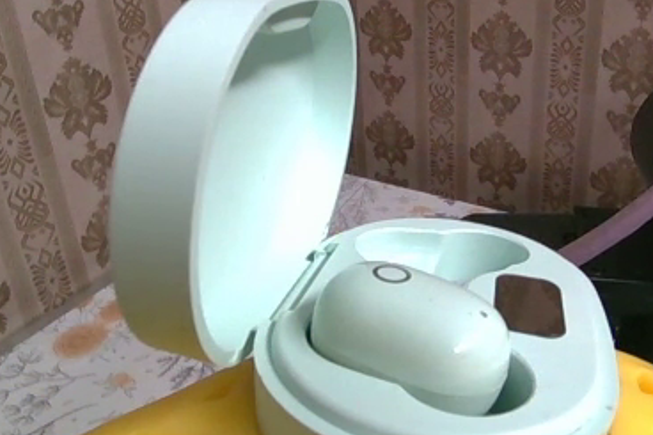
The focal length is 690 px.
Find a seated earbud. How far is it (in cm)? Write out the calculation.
Location: (391, 320)
Edges: (322, 291), (506, 372)
Apparent size = sqrt((506 - 322)^2 + (372 - 291)^2) = 201 px
True size ≈ 2.1 cm
Depth = focal length * true size / apparent size = 690 * 2.1 / 201 = 7.2 cm
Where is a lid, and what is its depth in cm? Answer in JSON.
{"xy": [233, 142], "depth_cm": 9.1}
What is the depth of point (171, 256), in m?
0.061
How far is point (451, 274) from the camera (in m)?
0.106
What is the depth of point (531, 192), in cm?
78.3
